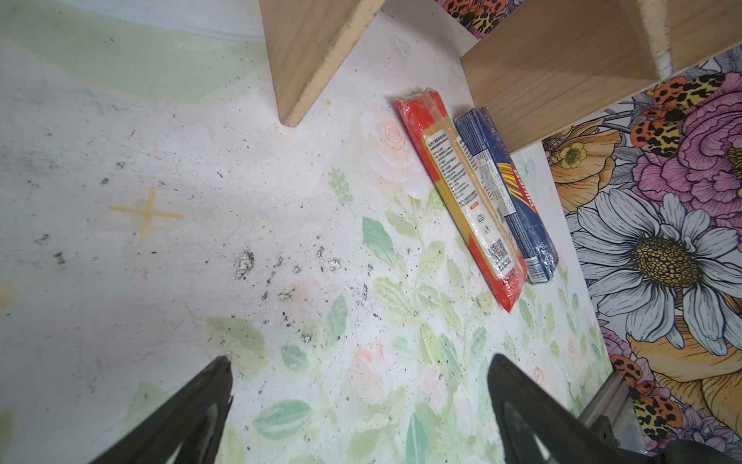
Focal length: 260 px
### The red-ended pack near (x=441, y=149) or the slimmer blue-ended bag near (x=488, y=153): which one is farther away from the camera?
The slimmer blue-ended bag.

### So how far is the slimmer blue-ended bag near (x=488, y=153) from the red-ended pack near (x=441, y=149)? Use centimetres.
11.7 centimetres.

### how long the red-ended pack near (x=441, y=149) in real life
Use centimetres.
27.7 centimetres.

